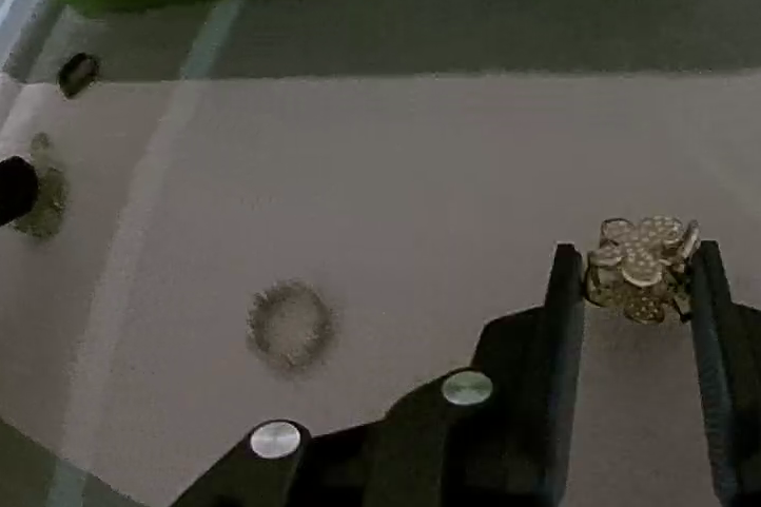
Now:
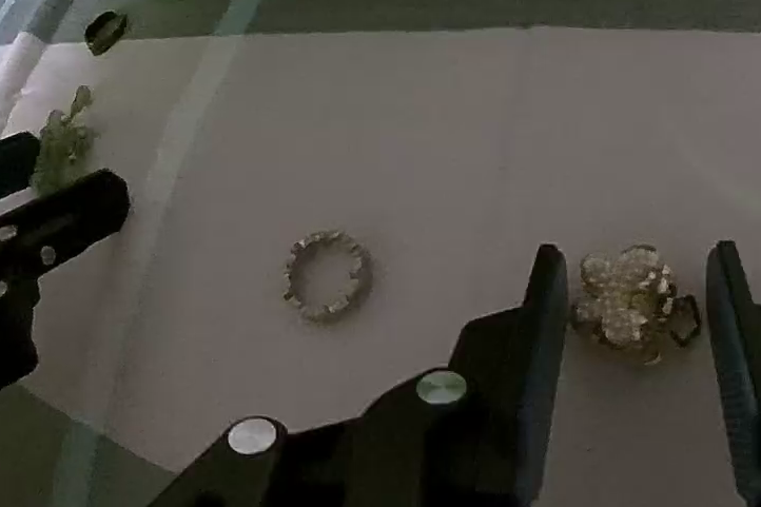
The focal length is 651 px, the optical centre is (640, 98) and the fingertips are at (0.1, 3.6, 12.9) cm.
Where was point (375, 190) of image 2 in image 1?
[333, 243]
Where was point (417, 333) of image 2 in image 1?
[379, 380]
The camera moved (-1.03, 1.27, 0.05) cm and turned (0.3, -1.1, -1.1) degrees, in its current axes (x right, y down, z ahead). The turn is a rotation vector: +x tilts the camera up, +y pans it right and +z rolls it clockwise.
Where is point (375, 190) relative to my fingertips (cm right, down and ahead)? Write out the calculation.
In image 1: (333, 243)
Lens distortion: too large to triangulate
Depth by eye ≈ 14.8 cm
Right of the camera ≈ -6.5 cm
Down from the camera ≈ 2.2 cm
Offset = (right, down, depth) - fingertips = (-6.5, 2.2, 14.8) - (0.1, 3.6, 12.9) = (-6.6, -1.4, 1.9) cm
Would the fingertips close on that exact spot? no
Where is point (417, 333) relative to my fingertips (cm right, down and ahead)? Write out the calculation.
In image 1: (379, 380)
Lens distortion: too large to triangulate
Depth by eye ≈ 12.6 cm
Right of the camera ≈ -4.7 cm
Down from the camera ≈ 5.0 cm
Offset = (right, down, depth) - fingertips = (-4.7, 5.0, 12.6) - (0.1, 3.6, 12.9) = (-4.8, 1.4, -0.3) cm
Would the fingertips close on that exact spot? maybe
